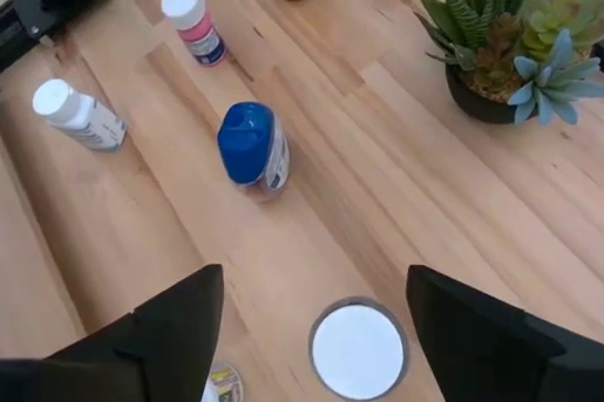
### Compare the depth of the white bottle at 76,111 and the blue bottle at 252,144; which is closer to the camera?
the blue bottle

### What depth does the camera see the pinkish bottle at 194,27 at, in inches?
14.7 inches

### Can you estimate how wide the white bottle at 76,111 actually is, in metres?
0.046 metres

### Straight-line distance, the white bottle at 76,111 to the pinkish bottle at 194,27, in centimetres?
14.1 centimetres

